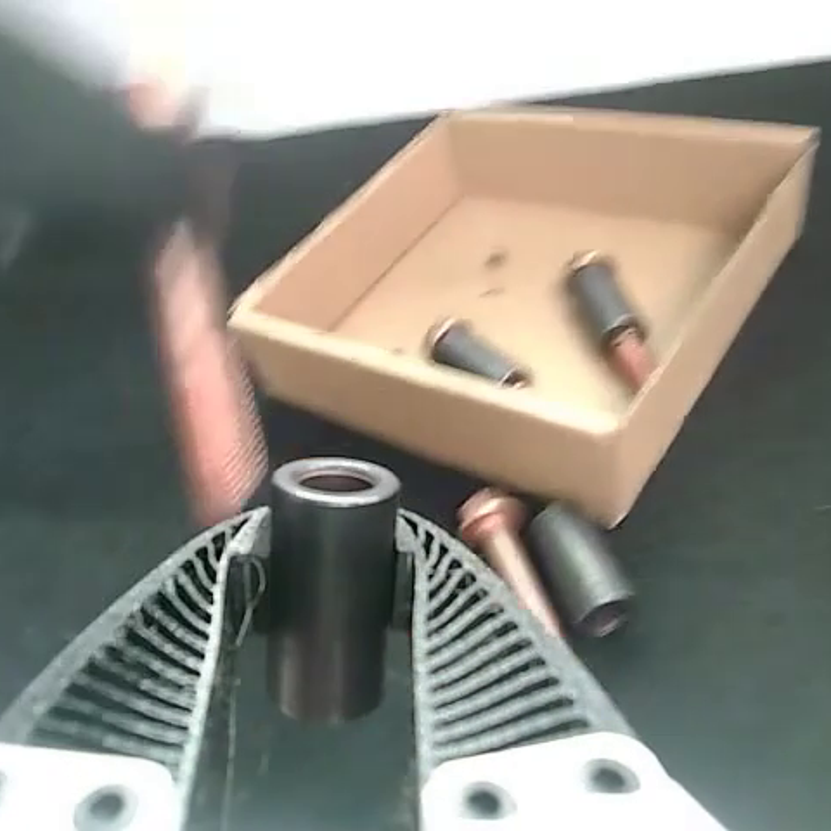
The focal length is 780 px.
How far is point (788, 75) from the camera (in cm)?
38.2
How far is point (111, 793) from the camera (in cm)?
7.3
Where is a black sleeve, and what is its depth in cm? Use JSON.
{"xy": [333, 606], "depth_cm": 11.5}
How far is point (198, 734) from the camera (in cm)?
8.3
